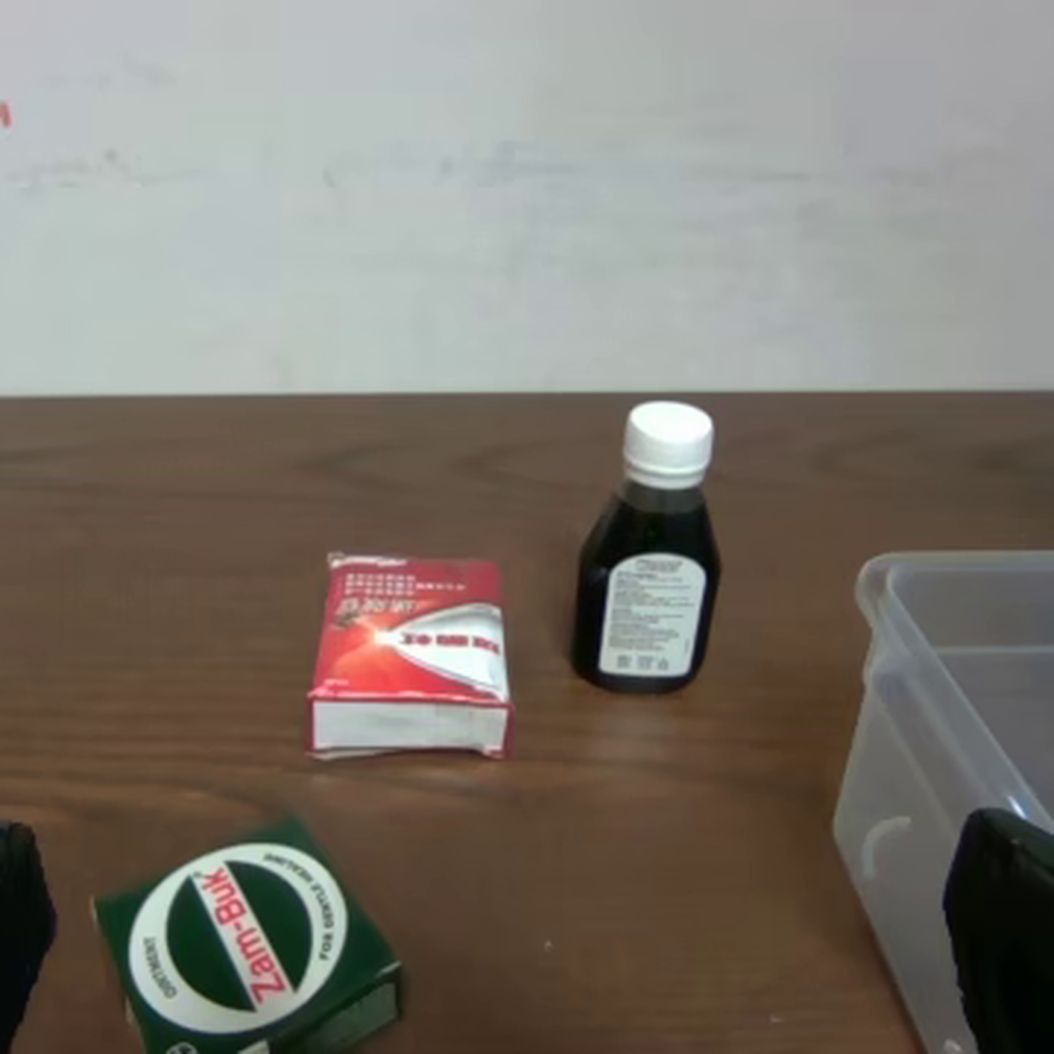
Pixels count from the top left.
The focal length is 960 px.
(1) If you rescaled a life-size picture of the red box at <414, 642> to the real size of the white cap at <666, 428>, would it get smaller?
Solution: yes
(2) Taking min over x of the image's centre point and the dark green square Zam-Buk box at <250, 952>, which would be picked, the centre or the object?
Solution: the object
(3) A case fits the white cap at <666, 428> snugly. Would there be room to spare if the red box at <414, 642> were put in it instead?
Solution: no
